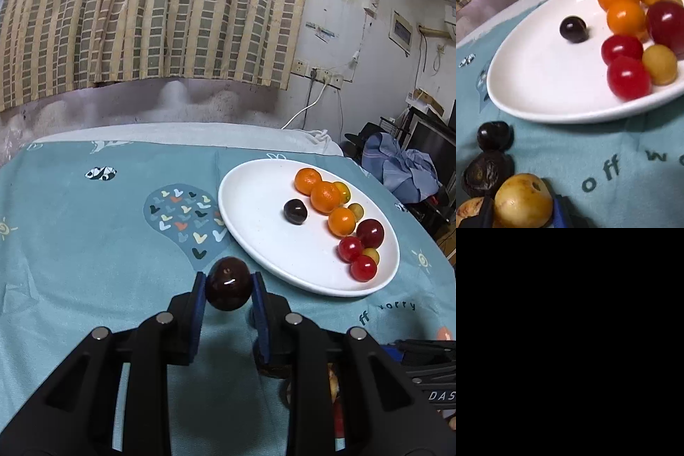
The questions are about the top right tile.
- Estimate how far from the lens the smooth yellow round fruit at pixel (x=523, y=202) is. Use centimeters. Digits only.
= 9.7
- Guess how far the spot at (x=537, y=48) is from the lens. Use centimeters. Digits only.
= 24.2
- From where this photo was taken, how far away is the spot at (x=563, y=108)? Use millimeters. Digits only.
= 157
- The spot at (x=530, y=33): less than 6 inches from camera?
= No.
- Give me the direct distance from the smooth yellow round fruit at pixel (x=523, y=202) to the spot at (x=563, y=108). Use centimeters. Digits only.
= 8.2
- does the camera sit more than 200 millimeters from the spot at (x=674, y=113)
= No.
